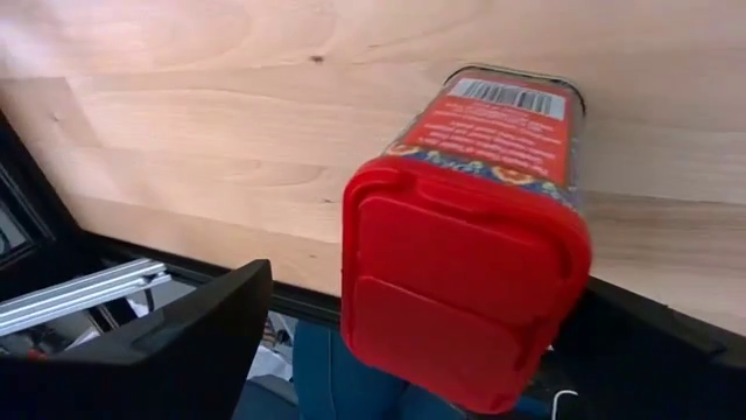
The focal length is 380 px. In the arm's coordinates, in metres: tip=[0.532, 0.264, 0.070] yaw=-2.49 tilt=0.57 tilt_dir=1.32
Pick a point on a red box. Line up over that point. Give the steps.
Red box: at (466, 286)
Going straight down, the gripper lands at: (409, 273)
Offset right in the picture ≈ 0.018 m
Offset up in the picture ≈ 0.024 m, ignoring height (the point only appears below the landing spot because of the viewpoint)
Picture right, in the arm's axes = (cos(yaw), sin(yaw)) = (cos(-2.49), sin(-2.49)) = (-0.795, -0.606)
Picture up, in the arm's axes = (-sin(yaw), cos(yaw)) = (0.606, -0.795)
Move = offset right * picture right + offset up * picture up = 0.018 * (-0.795, -0.606) + 0.024 * (0.606, -0.795) = (0.000, -0.030) m
Target = tip + move = (0.532, 0.264) + (0.000, -0.030) = (0.532, 0.234) m
Distance to move = sqrt(0.000^2 + (-0.030)^2) = 0.030 m
Lined up to begin with (within 0.02 m)? 0.030 >= 0.02, so no
